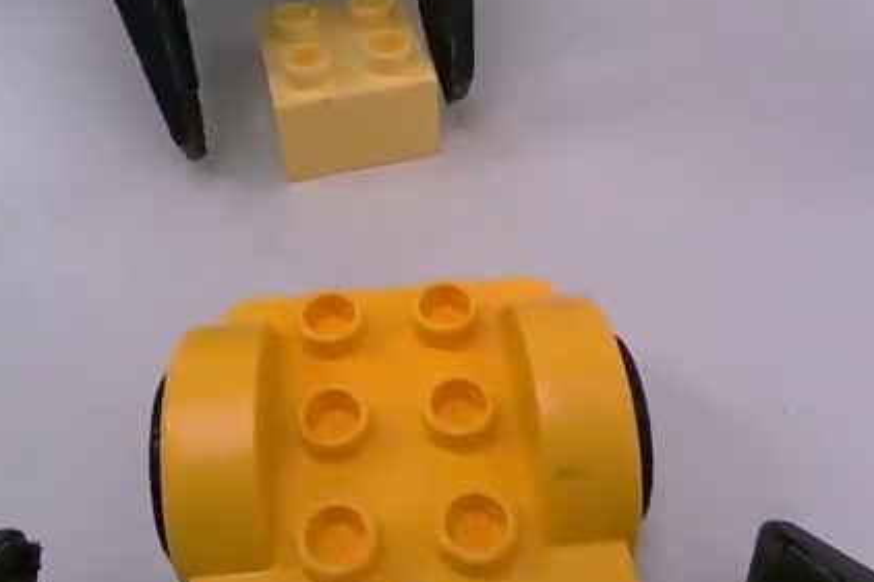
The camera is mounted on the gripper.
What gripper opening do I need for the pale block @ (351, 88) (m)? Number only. 0.031
